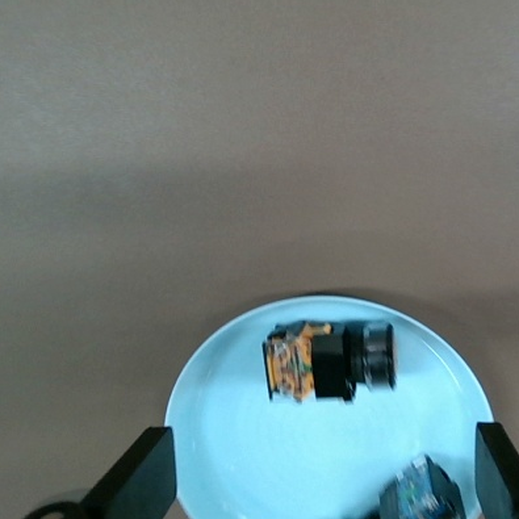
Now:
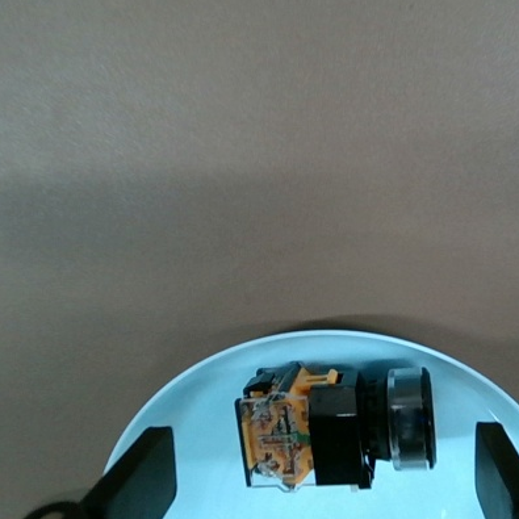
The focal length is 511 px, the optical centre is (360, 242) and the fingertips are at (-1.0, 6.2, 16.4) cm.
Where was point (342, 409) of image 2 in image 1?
[333, 350]
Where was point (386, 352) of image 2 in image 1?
[364, 312]
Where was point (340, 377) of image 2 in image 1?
[333, 329]
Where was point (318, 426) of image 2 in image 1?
[317, 361]
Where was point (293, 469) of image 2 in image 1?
[301, 389]
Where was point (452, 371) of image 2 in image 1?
[409, 326]
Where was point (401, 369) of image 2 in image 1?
[374, 324]
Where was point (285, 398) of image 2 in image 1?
[296, 341]
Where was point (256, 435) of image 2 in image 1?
[276, 366]
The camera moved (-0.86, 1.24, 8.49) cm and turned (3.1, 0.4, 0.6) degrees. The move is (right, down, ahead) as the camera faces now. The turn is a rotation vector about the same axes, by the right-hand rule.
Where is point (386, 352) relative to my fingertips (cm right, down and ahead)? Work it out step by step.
Match in image 1: (364, 312)
Lens distortion: small
Without the rotation = (364, 312) rotated by (-3.1, -0.4, -0.6) degrees = (361, 340)
Disparity in x = 361 - 386 = -25 px
Pixels from centre = 361 - 360 = 1 px
Depth = (focal length · move right - pixels from centre · move ahead) / disparity = (511 · (-0.86) - 1 · 8.49) / (-25) = (-439.46 - 8.49) / (-25) = -447.95 / (-25) = 17.9 cm
Right of the camera = (x - centre x) · depth / focal length = (386 - 360) · 17.9 / 511 = 0.9 cm
Down from the camera = (y - centre y) · depth / focal length = (352 - 242) · 17.9 / 511 = 3.9 cm
Offset = (right, down, depth) - fingertips = (0.9, 3.9, 17.9) - (-1.0, 6.2, 16.4) = (1.9, -2.3, 1.5) cm
Is that point where the fingertips would close? no
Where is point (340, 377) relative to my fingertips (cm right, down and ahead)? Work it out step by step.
Match in image 1: (333, 329)
Lens distortion: small
Without the rotation = (333, 329) rotated by (-3.1, -0.4, -0.6) degrees = (330, 358)
Disparity in y = 358 - 377 = -19 px
Pixels from centre = 358 - 242 = 116 px
Depth = (focal length · move down - pixels from centre · move ahead) / disparity = (511 · 1.24 - 116 · 8.49) / (-19) = (633.64 - 984.84) / (-19) = -351.2 / (-19) = 18.5 cm
Right of the camera = (x - centre x) · depth / focal length = (340 - 360) · 18.5 / 511 = -0.7 cm
Down from the camera = (y - centre y) · depth / focal length = (377 - 242) · 18.5 / 511 = 4.9 cm
Offset = (right, down, depth) - fingertips = (-0.7, 4.9, 18.5) - (-1.0, 6.2, 16.4) = (0.3, -1.3, 2.1) cm
Is that point where the fingertips would close? no
